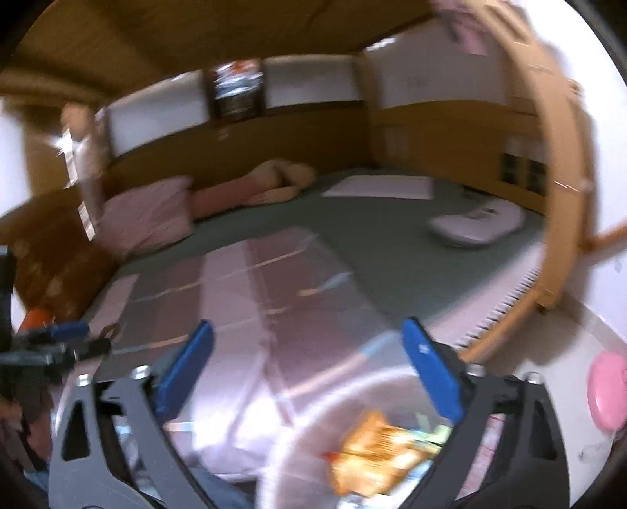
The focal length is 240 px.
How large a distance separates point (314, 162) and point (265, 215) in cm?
77.1

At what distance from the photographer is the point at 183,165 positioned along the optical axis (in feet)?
4.290

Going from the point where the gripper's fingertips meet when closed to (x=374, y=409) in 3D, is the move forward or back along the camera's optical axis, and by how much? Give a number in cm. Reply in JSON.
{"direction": "forward", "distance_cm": 9.9}

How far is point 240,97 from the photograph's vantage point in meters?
1.386

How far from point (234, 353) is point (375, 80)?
5.943 feet

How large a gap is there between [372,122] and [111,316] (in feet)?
6.102

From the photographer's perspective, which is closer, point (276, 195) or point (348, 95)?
point (276, 195)

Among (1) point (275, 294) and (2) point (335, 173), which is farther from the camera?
(2) point (335, 173)

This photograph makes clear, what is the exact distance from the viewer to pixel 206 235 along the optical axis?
3.045 feet

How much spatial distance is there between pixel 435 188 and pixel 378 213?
0.433m

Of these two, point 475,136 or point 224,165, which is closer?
point 475,136

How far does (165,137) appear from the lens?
1.232m

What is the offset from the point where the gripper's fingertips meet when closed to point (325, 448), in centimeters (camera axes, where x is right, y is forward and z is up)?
(1.7, 9.3, -19.7)

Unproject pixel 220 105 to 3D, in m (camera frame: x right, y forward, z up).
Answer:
(-0.624, 1.357, 1.036)

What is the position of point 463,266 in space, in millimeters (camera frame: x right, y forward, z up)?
(365, 493, -26)

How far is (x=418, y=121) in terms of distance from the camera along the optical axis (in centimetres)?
114.4

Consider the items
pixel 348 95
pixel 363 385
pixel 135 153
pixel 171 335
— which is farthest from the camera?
pixel 348 95

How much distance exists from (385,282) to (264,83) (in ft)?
4.956

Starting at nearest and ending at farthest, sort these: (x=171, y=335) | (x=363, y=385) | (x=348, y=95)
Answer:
(x=363, y=385) → (x=171, y=335) → (x=348, y=95)

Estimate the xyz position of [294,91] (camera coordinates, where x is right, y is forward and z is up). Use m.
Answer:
(-0.110, 1.371, 1.110)

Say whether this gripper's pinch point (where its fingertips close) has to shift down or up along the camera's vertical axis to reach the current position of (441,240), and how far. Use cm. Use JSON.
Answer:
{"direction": "up", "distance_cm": 7.9}

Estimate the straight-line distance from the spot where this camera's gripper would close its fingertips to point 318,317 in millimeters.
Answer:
316

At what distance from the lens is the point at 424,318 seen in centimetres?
38.5

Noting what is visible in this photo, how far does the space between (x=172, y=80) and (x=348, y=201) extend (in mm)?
1442

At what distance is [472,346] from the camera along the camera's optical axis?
0.322m

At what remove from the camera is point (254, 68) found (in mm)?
1367

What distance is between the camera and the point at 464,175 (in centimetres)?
98.2
